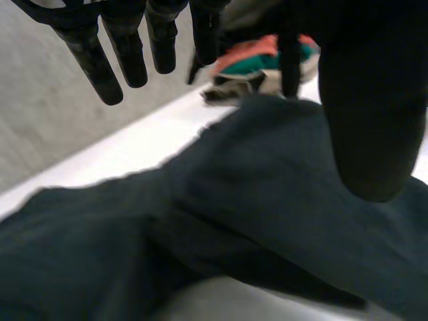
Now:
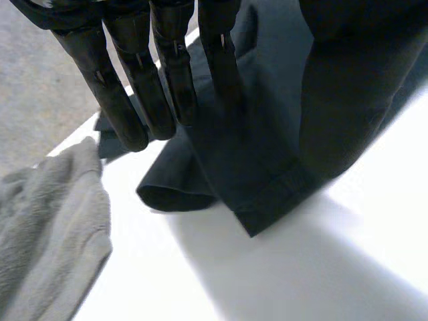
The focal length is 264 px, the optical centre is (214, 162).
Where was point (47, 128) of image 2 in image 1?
out of view
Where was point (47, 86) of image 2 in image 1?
out of view
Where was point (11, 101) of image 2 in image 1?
out of view
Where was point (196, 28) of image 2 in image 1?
[92, 151]
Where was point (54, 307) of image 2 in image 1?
out of view
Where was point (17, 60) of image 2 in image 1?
out of view
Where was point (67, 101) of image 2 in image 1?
out of view
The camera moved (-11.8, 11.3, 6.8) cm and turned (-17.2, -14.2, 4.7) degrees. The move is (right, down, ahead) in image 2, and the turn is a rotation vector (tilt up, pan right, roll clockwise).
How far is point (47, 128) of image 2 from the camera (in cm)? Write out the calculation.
Same point in image 1: out of view, so can't triangulate
Estimated depth: about 59.1 cm
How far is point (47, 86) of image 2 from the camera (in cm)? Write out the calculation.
Same point in image 1: out of view, so can't triangulate
Estimated depth: about 56.6 cm
